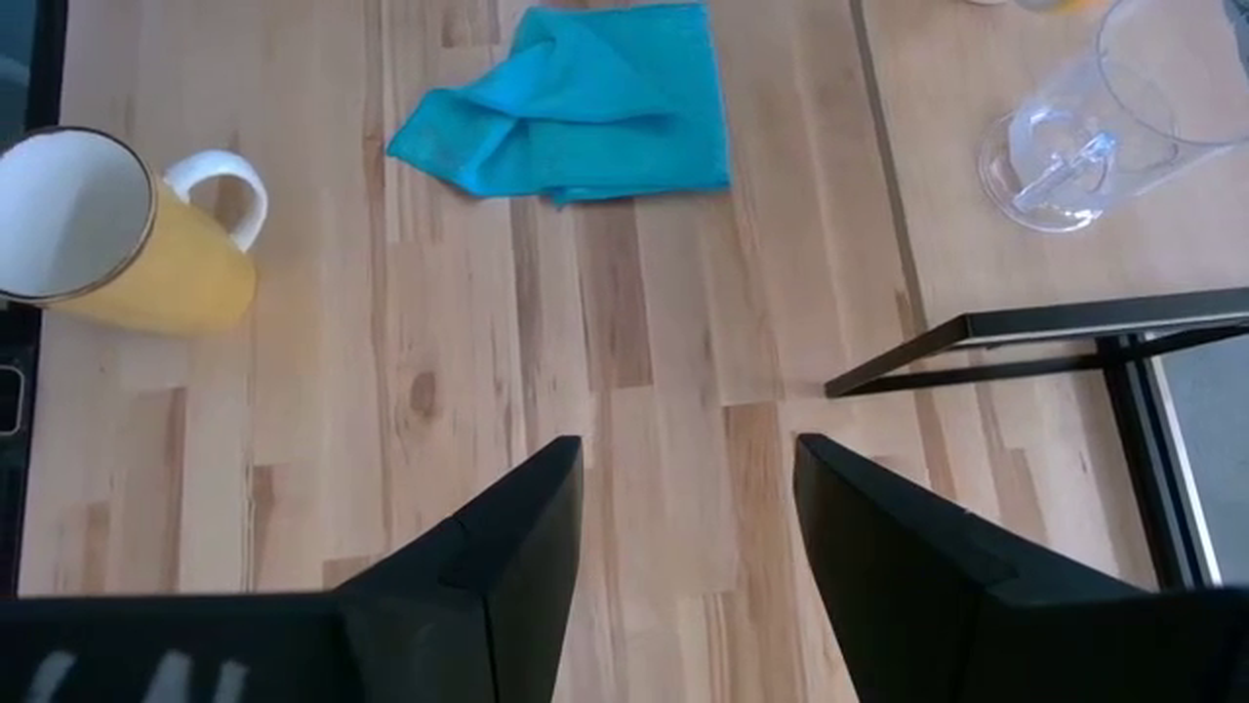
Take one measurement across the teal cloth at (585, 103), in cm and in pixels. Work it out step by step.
Real size: about 21.7 cm
Opposite edges: (419, 109), (719, 100)
Size in the image = sqrt((719 - 419)^2 + (109 - 100)^2) = 300 px
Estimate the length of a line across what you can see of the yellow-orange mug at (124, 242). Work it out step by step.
Real size: about 9.3 cm
Opposite edges: (111, 323), (138, 157)
Size in the image = sqrt((138 - 111)^2 + (323 - 157)^2) = 168 px
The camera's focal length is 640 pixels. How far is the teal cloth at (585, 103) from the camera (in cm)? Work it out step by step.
Depth = focal length * real size / size in the image = 640 * 21.7 / 300 = 46.3 cm
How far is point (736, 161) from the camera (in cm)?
46.3
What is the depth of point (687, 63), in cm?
46.2
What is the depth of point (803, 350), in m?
0.438
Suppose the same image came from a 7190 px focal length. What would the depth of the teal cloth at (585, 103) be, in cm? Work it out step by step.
Depth = focal length * real size / size in the image = 7190 * 21.7 / 300 = 520.1 cm
